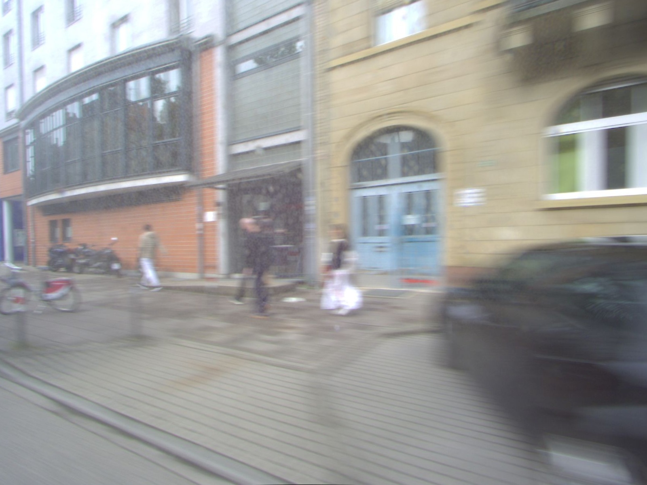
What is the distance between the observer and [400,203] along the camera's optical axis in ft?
30.9

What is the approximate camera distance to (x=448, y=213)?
859cm

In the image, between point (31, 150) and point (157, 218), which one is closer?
point (157, 218)

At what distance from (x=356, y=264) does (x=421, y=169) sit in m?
8.47

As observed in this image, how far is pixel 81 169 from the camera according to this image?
48.8 feet

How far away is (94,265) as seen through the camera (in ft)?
50.1

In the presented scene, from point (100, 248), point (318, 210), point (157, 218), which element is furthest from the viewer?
point (100, 248)

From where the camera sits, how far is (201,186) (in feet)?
34.9

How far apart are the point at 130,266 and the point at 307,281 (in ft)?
27.5

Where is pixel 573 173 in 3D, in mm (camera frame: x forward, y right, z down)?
(7409, 4485, -1186)

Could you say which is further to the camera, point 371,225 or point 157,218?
point 157,218

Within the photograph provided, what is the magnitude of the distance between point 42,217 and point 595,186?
2234 centimetres

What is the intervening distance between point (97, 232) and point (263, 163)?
9.16m

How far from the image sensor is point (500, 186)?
7.65m

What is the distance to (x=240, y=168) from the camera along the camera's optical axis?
40.4ft

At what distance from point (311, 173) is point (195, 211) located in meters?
4.79

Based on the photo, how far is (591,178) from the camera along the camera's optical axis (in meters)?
7.14

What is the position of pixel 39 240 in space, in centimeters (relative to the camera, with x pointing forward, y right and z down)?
(1948, -1446, -10)

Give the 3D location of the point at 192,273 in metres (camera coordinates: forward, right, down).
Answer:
(13.08, -4.38, 0.98)

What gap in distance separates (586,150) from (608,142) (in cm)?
580

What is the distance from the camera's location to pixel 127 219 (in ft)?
49.8

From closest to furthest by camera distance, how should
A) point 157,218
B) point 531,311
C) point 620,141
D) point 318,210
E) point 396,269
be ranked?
point 531,311 < point 396,269 < point 318,210 < point 620,141 < point 157,218

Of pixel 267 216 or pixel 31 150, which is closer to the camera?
pixel 267 216
